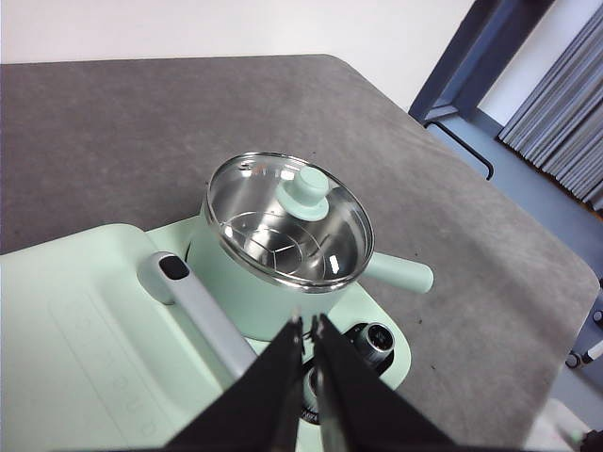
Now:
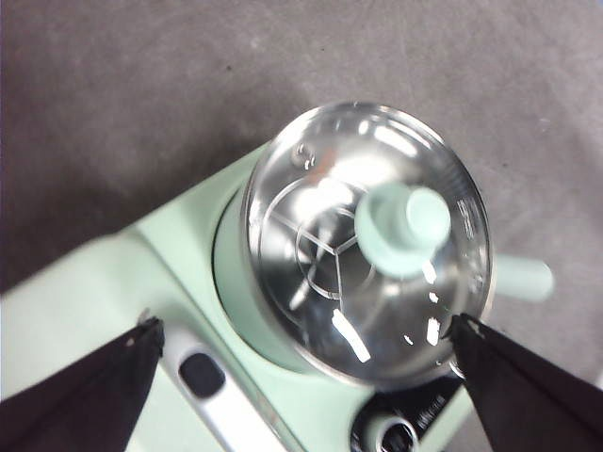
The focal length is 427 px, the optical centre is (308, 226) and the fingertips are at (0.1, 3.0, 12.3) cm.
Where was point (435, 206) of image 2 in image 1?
[319, 176]
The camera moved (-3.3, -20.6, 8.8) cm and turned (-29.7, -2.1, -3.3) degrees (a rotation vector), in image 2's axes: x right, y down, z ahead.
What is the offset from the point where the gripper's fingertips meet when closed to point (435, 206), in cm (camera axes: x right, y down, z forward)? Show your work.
Same point in image 1: (319, 176)
Lens distortion: small
Corrected for the turn = (319, 176) rotated by (29.7, 2.1, 3.3) degrees = (351, -87)
Shift in y = -87 - 206 = -293 px
Pixels from centre = -87 - 226 = -313 px
Depth = (focal length · move down - pixels from centre · move ahead) / shift = (427 · (-20.6) - (-313) · 8.8) / (-293) = (-8796.2 - (-2754.4)) / (-293) = -6041.8 / (-293) = 20.6 cm
Right of the camera = (x - centre x) · depth / focal length = (435 - 308) · 20.6 / 427 = 6.1 cm
Down from the camera = (y - centre y) · depth / focal length = (206 - 226) · 20.6 / 427 = -1.0 cm
Offset = (right, down, depth) - fingertips = (6.1, -1.0, 20.6) - (0.1, 3.0, 12.3) = (6.0, -4.0, 8.3) cm
Between the fingers? no
